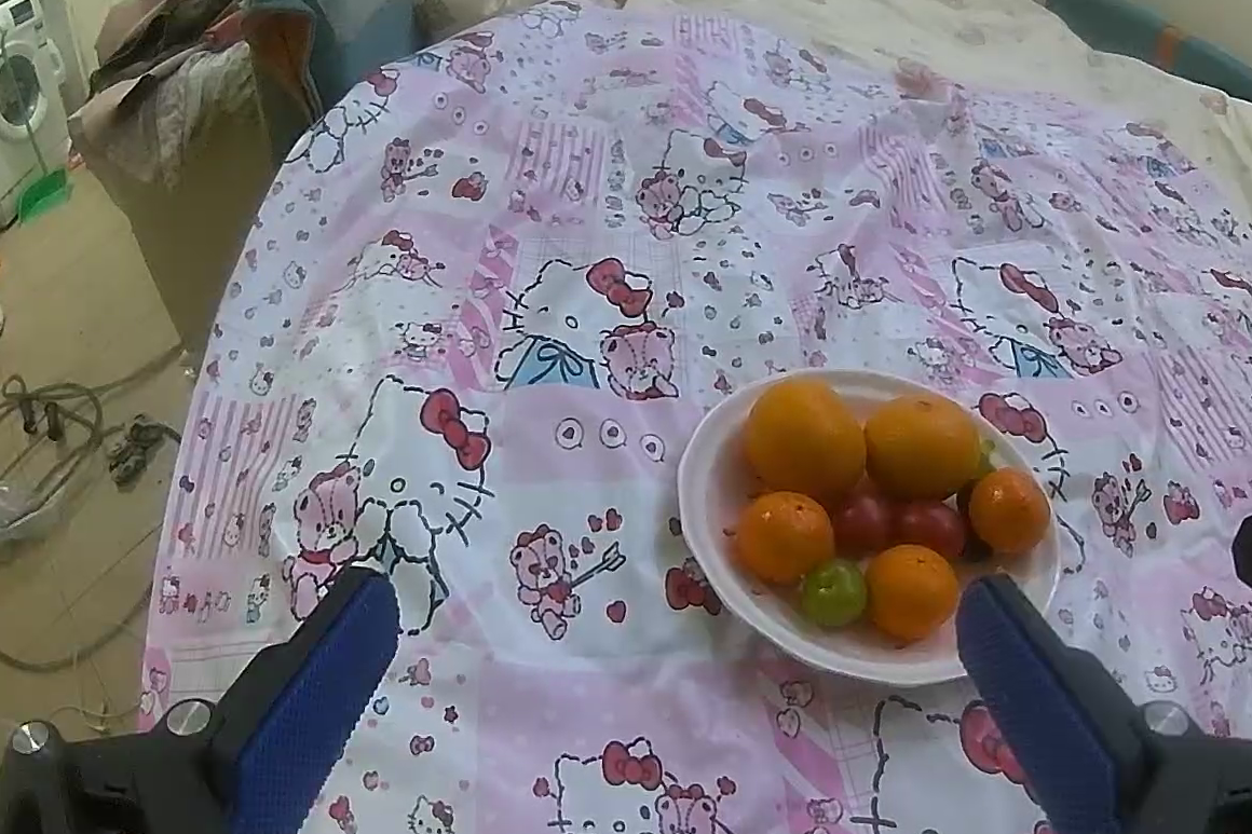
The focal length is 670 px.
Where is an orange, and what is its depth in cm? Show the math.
Location: (800, 436)
Opposite edges: (762, 393), (845, 493)
Size in pixels = sqrt((845 - 762)**2 + (493 - 393)**2) = 130 px
Actual size ~ 6.3 cm
Distance = focal length * actual size / size in pixels = 670 * 6.3 / 130 = 32.5 cm
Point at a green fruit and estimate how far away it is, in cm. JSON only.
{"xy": [835, 597], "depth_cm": 26.9}
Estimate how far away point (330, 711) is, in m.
0.076
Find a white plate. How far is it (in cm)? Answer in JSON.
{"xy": [716, 479], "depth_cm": 32.7}
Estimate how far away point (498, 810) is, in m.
0.200
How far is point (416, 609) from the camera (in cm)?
25.1
